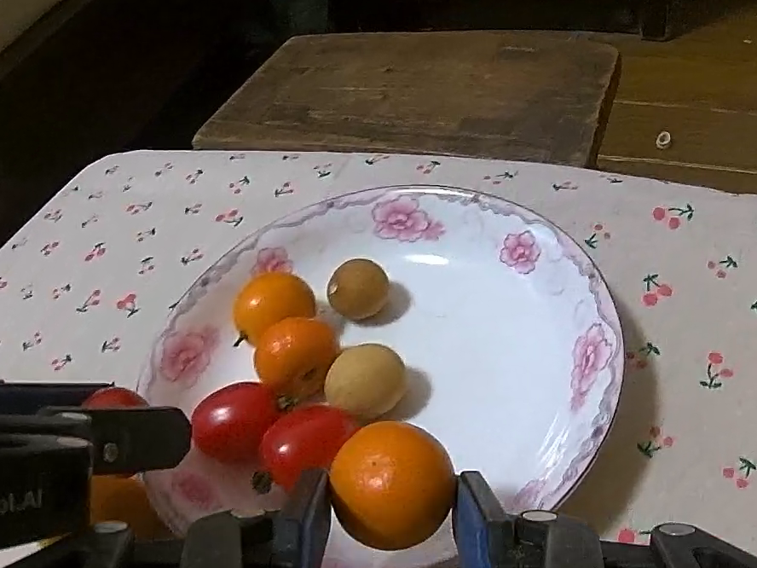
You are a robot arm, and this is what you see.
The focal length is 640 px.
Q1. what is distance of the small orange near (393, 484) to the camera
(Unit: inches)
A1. 5.2

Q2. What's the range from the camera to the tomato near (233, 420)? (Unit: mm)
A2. 227

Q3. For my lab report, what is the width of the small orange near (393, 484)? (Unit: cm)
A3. 2.8

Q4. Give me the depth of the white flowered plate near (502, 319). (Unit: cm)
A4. 25.6

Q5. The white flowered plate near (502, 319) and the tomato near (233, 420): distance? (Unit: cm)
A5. 11.4

